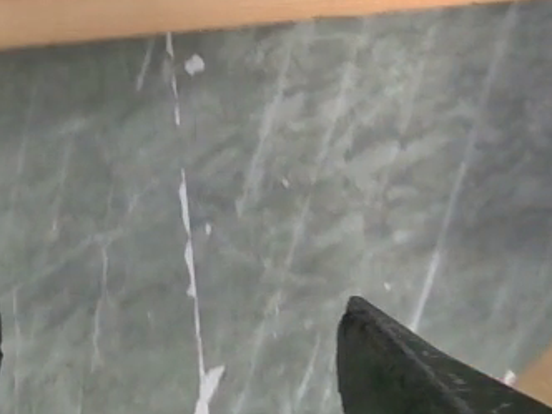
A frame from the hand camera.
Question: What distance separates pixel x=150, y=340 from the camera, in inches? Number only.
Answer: 10.6

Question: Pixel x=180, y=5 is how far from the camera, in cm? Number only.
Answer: 22.7

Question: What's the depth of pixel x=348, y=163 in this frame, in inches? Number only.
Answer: 11.7

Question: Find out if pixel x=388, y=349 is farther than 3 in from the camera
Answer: yes

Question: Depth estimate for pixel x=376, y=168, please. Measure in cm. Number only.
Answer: 30.5

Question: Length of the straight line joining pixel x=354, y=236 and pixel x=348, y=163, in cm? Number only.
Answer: 3.2

